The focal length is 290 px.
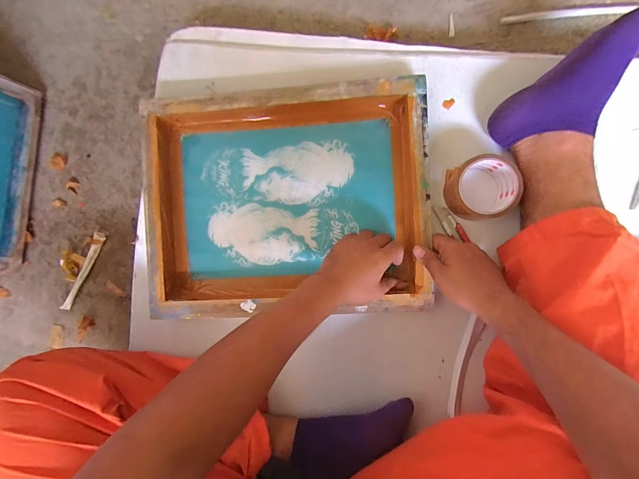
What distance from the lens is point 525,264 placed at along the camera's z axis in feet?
1.274

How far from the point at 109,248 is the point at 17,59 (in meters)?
0.435

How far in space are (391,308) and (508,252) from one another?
189mm

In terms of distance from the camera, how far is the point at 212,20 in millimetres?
545

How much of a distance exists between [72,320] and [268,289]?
422 mm

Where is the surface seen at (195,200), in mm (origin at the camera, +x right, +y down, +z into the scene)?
(-214, -67, 491)

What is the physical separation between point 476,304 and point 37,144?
0.830m

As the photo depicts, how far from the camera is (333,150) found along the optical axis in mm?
474

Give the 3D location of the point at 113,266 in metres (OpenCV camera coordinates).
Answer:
(-0.414, 0.053, 0.573)

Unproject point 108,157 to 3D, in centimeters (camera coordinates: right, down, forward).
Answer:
(-42.5, -16.4, 57.4)

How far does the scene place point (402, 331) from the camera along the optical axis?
1.609 feet

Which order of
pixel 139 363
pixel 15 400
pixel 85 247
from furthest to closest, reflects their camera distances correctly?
pixel 85 247
pixel 139 363
pixel 15 400

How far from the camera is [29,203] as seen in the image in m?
0.563

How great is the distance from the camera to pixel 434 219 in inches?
18.03

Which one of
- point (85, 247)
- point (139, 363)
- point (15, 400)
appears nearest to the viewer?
point (15, 400)

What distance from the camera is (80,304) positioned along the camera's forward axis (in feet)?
1.876

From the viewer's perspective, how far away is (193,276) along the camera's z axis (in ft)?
1.612

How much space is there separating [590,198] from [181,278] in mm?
612

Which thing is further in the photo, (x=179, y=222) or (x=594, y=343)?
(x=179, y=222)

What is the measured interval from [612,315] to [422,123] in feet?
1.076

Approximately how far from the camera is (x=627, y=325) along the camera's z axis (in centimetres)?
30.6

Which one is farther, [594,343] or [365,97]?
[365,97]

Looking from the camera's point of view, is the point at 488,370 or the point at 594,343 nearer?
the point at 594,343
